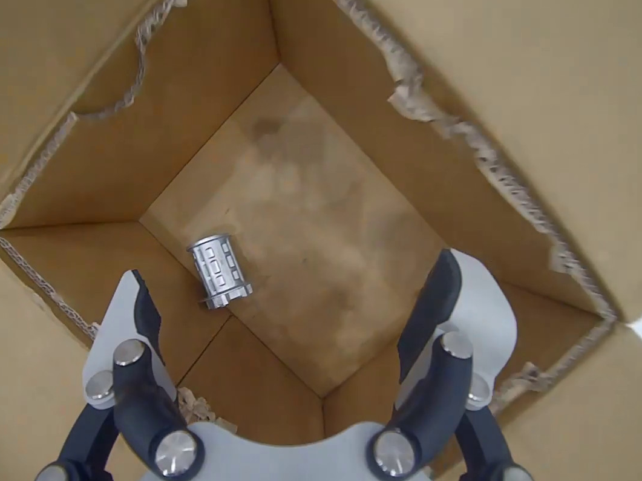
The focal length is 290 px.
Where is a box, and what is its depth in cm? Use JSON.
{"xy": [345, 11], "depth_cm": 14.4}
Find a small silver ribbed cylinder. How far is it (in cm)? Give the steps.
Pixel: (219, 272)
Edge pixels: (203, 237), (231, 301)
Size in pixels = √((231 − 203)² + (301 − 237)²) = 70 px
True size ≈ 6.7 cm
Depth = focal length × true size / size in pixels = 290 × 6.7 / 70 = 27.8 cm
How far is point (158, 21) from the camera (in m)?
0.148
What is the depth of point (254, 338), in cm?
32.2
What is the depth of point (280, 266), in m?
0.313
